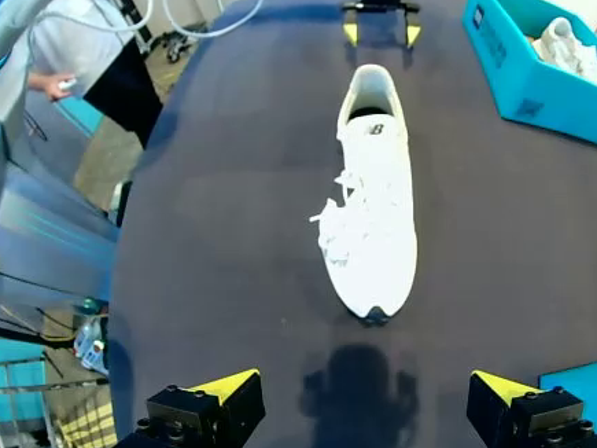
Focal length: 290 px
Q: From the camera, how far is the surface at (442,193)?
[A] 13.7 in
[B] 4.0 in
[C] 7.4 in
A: [A]
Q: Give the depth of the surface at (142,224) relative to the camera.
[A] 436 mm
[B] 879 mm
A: [A]
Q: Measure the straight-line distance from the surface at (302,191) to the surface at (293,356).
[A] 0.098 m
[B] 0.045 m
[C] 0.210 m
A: [C]
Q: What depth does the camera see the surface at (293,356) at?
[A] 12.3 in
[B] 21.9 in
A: [A]
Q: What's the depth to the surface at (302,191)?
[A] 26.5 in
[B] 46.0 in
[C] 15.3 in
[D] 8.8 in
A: [C]
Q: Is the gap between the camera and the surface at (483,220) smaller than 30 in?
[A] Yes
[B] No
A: [A]
